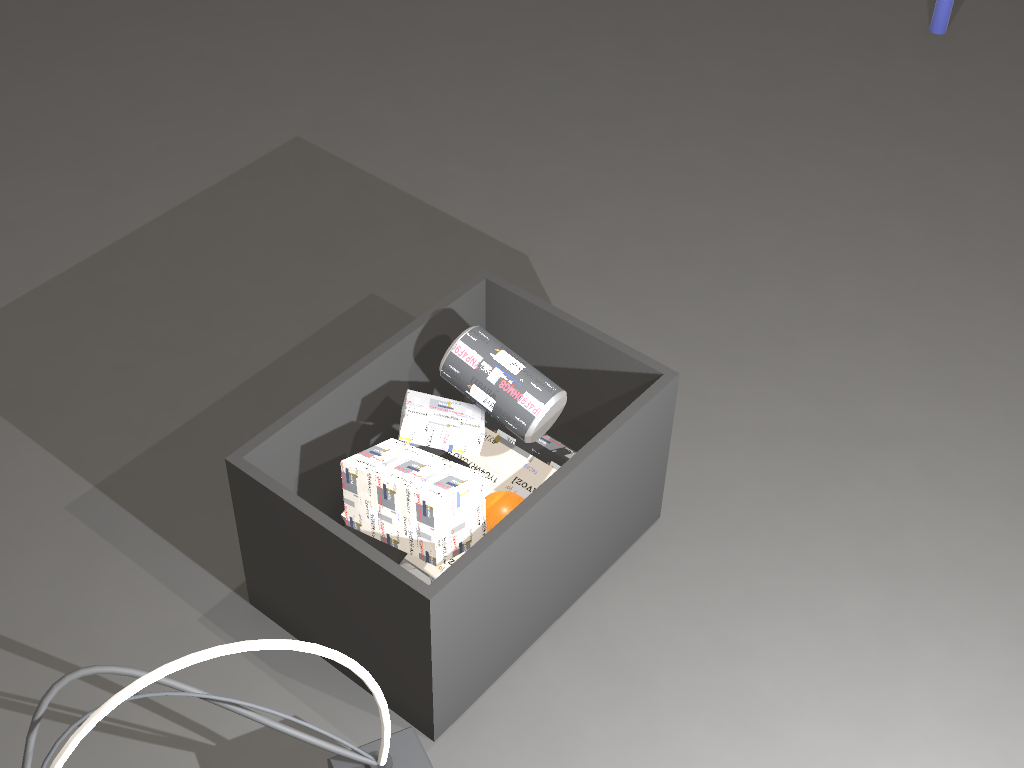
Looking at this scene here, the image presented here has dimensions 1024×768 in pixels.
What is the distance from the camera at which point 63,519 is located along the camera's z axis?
5.152 ft

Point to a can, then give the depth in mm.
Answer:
(502, 384), 1420 mm

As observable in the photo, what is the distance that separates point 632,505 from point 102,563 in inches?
22.56

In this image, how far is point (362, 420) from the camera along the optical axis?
1.479 metres

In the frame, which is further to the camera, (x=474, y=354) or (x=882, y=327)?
(x=882, y=327)

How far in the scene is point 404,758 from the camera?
48.43 inches

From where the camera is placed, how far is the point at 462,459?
1.518m

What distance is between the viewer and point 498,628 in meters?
1.370

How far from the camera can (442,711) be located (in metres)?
1.354

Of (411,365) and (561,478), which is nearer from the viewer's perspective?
(561,478)

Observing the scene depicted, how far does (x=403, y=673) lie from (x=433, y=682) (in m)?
0.041

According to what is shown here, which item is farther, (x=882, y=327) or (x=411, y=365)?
(x=882, y=327)

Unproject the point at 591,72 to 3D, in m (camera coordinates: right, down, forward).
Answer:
(0.128, -0.502, 2.285)

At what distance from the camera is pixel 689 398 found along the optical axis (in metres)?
1.732

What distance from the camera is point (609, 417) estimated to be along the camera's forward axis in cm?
153.4

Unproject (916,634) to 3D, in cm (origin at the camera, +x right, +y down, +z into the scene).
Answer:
(42.2, 26.1, 147.8)

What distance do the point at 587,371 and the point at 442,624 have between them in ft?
1.209

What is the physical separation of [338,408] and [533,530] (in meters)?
0.249
